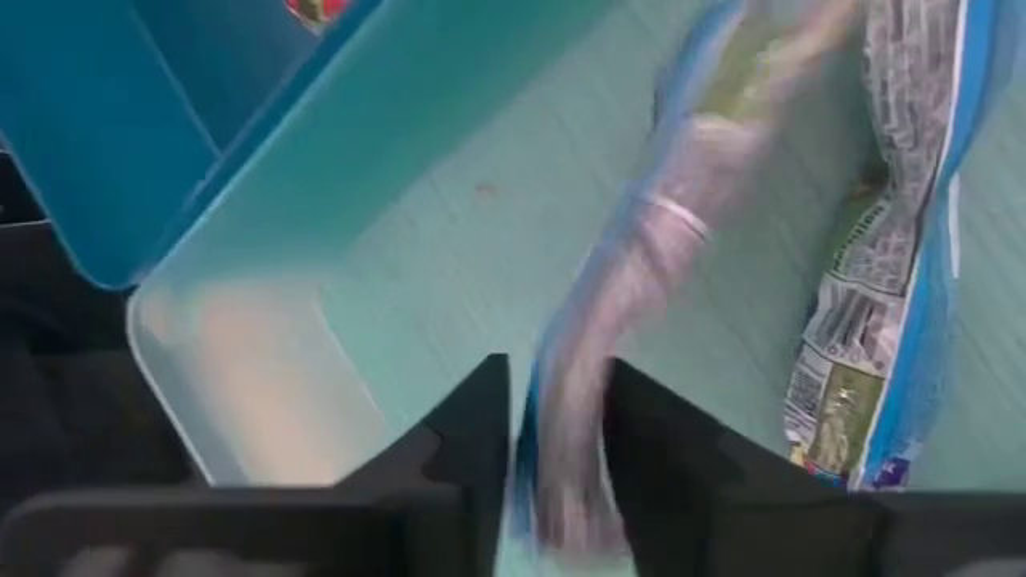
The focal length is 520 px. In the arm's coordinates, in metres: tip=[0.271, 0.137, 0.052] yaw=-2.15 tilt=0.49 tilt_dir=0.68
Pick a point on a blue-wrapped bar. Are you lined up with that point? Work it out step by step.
Blue-wrapped bar: at (642, 289)
Where the gripper would land: (561, 373)
Gap right in the picture ≈ 0.018 m
Gap up in the picture ≈ 0.021 m
Picture right, in the arm's axes = (cos(yaw), sin(yaw)) = (cos(-2.15), sin(-2.15)) = (-0.547, -0.837)
Picture up, in the arm's axes = (-sin(yaw), cos(yaw)) = (0.837, -0.547)
Move = gap right · picture right + gap up · picture up = 0.018 · (-0.547, -0.837) + 0.021 · (0.837, -0.547) = (0.008, -0.027) m
New position = tip + move = (0.271, 0.137) + (0.008, -0.027) = (0.279, 0.110) m
Length of the move = √(0.008² + (-0.027)²) = 0.028 m
Lined up (within 0.02 m)? 0.028 ≥ 0.02, so no
